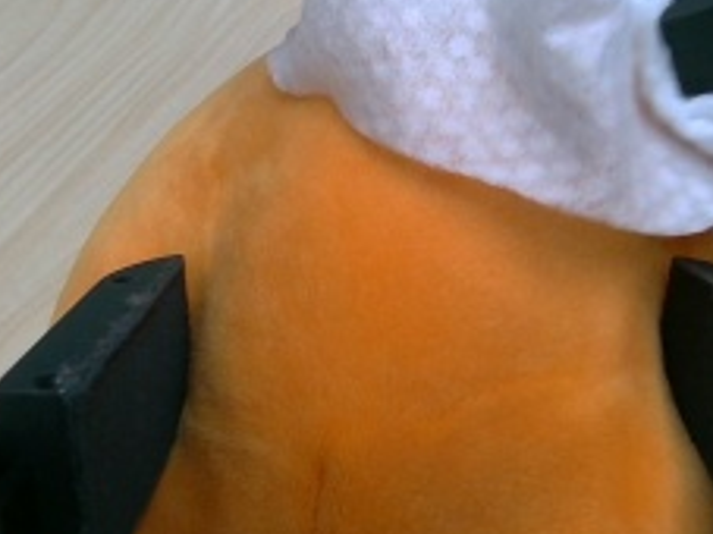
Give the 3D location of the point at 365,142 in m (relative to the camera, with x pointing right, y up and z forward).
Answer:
(0.001, 0.015, 0.084)

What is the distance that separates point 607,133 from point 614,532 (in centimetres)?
4.5

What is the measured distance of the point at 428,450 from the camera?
7.8 cm

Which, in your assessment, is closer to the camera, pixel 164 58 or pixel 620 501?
pixel 620 501

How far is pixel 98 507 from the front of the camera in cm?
6.7

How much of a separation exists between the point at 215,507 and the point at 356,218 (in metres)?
0.04

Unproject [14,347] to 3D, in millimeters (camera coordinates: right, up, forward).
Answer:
(-92, -21, 183)

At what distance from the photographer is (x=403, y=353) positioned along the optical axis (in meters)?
0.08

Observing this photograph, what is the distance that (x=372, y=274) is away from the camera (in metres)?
0.08

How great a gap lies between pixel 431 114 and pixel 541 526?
0.172ft

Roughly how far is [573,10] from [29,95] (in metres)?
0.23

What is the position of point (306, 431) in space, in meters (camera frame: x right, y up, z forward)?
(-0.006, -0.020, 0.081)

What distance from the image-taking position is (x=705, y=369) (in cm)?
8.2

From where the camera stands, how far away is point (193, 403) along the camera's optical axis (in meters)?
0.09

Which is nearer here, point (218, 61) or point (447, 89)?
point (447, 89)

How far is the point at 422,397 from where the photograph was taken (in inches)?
3.12

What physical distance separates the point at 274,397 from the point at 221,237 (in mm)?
24

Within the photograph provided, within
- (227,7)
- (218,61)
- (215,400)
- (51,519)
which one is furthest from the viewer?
(227,7)

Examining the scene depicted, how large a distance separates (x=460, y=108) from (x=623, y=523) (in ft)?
0.18

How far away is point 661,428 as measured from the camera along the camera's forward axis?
0.267 ft

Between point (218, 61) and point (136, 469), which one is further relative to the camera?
point (218, 61)

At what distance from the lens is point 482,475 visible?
3.04 inches

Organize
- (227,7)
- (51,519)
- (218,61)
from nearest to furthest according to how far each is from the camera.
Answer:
(51,519), (218,61), (227,7)
